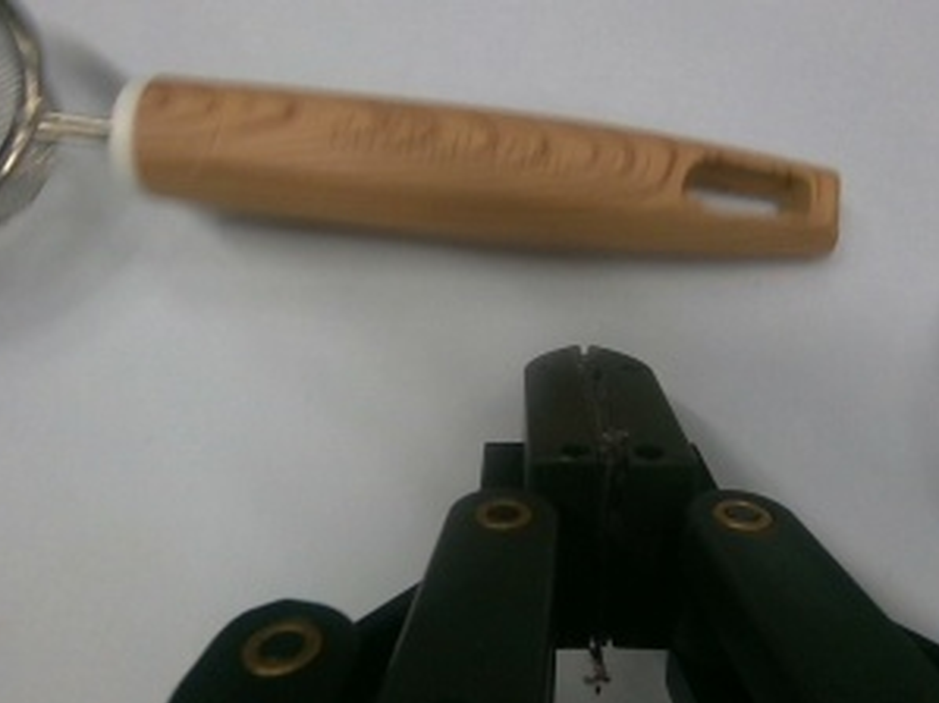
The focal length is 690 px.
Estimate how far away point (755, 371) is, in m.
0.12
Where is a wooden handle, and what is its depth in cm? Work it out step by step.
Location: (485, 177)
Edge pixels: (128, 138), (837, 214)
Apparent size = √((837 − 128)² + (214 − 138)²) = 713 px
Real size ≈ 12.2 cm
Depth = focal length × real size / apparent size = 690 × 12.2 / 713 = 11.8 cm
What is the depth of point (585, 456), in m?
0.08
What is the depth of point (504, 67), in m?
0.15
